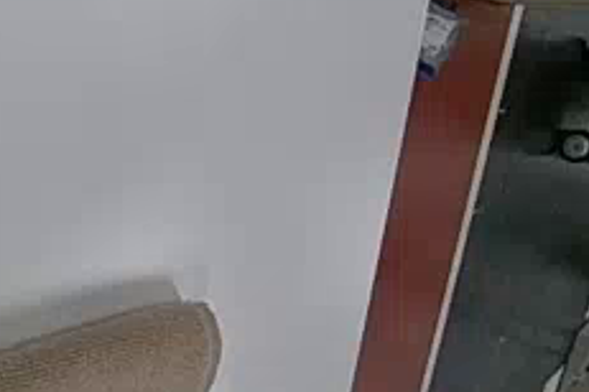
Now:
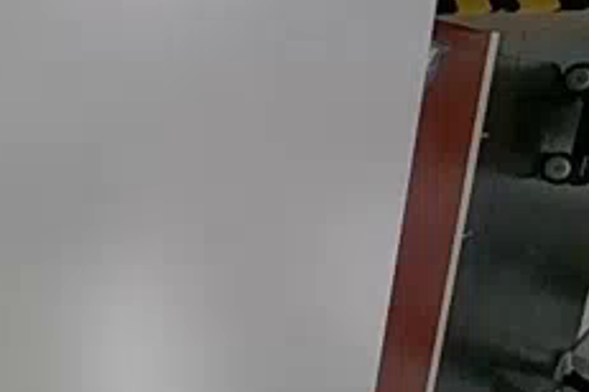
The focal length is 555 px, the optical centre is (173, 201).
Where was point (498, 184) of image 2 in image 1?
[513, 161]
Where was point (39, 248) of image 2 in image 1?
[31, 223]
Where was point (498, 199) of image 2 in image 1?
[513, 177]
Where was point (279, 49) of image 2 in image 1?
[266, 38]
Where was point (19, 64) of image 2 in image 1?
[12, 57]
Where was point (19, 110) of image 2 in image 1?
[12, 99]
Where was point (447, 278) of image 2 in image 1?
[455, 254]
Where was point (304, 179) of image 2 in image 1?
[290, 161]
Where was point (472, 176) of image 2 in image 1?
[486, 153]
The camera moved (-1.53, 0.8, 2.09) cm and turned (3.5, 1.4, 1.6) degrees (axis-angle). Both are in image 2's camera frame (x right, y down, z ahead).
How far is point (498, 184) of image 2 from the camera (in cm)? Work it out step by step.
Same point in image 1: (513, 161)
Lens distortion: small
Without the rotation = (513, 161) rotated by (-3.5, -1.4, -1.6) degrees = (493, 186)
Shift in x = 493 − 498 = -5 px, too small to triangulate
Estimated depth ≈ 303.4 cm
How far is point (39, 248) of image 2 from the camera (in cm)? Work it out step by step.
Same point in image 1: (31, 223)
Lens distortion: small
Without the rotation = (31, 223) rotated by (-3.5, -1.4, -1.6) degrees = (17, 262)
Shift in x = 17 − 39 = -22 px
Pixels from centre = 17 − 173 = -156 px
Depth = (focal length × move right − pixels from centre × move ahead) ÷ shift = (555 × (-1.53) − (-156) × 2.09) ÷ (-22) = (-849.15 − (-326.04)) ÷ (-22) = -523.11 ÷ (-22) = 23.8 cm
